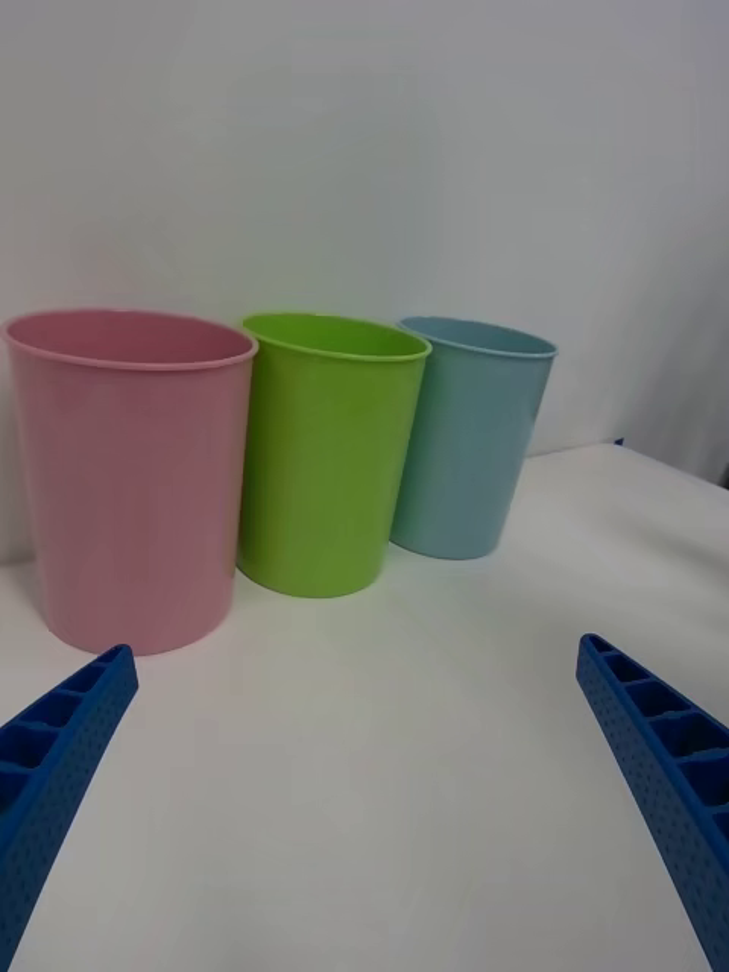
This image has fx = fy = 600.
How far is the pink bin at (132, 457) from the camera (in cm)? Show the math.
Actual size ≈ 14.2 cm
Opposite edges: (26, 476), (240, 489)
Size in the image = √((240 − 26)² + (489 − 476)²) = 214 px
Depth = focal length × actual size ÷ size in the image = 600 × 14.2 ÷ 214 = 39.8 cm
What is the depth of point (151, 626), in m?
0.427
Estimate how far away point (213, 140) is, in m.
0.478
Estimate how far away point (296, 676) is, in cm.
44.2
